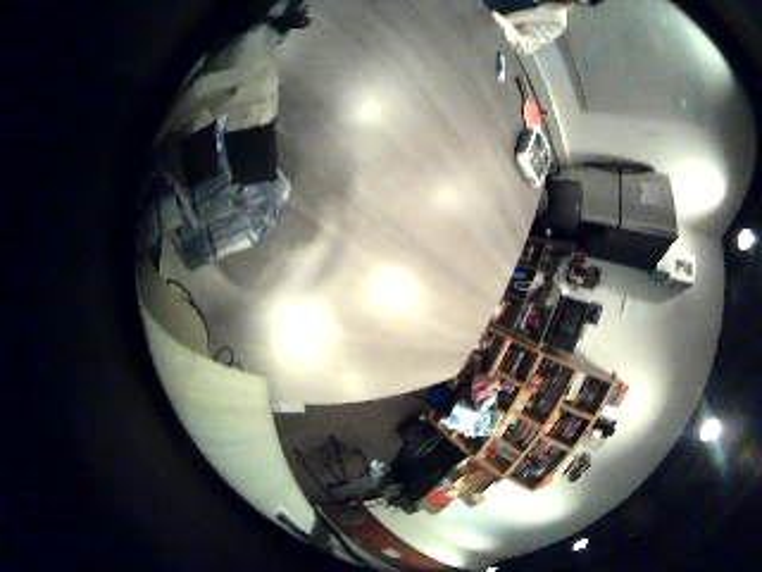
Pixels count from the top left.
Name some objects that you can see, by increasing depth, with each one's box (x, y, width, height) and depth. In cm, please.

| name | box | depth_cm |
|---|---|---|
| red object | [524, 98, 21, 31] | 52.5 |
| red object | [471, 374, 31, 31] | 115.8 |

